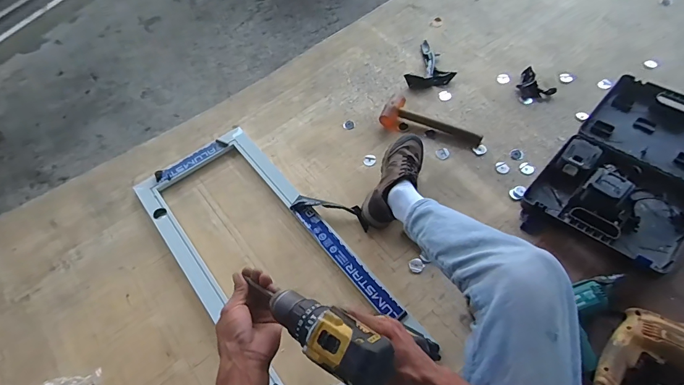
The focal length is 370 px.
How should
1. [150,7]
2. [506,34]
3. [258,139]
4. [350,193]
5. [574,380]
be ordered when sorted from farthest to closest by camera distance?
[150,7], [506,34], [258,139], [350,193], [574,380]

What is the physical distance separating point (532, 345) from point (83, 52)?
1.710 meters

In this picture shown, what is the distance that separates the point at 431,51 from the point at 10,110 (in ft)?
4.560

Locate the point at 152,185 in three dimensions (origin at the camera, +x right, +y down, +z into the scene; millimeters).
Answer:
(-502, -15, 1018)

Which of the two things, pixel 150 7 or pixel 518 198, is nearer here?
pixel 518 198

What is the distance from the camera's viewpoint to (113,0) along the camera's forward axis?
159.6cm

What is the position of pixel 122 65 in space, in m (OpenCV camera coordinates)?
(-0.773, -0.445, 1.381)

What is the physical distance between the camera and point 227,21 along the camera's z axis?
145.7 cm

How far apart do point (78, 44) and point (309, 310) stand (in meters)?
1.600

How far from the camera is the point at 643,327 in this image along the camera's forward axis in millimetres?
640

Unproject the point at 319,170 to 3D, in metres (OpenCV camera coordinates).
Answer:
(-0.060, -0.056, 1.019)

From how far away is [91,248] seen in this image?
952mm

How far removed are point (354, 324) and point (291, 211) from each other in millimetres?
585

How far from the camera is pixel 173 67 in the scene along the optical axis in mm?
1339

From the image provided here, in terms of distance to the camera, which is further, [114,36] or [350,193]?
[114,36]

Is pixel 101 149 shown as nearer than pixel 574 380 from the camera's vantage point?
No

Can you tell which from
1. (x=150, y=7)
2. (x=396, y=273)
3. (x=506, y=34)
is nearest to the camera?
(x=396, y=273)

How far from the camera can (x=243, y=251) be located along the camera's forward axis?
35.73 inches

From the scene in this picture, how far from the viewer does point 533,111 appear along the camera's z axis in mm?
1050

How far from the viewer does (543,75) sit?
110.3 centimetres

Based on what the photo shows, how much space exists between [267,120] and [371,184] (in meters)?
0.398

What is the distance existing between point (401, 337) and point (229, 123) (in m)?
0.929

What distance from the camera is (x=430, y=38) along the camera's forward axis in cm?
126.6
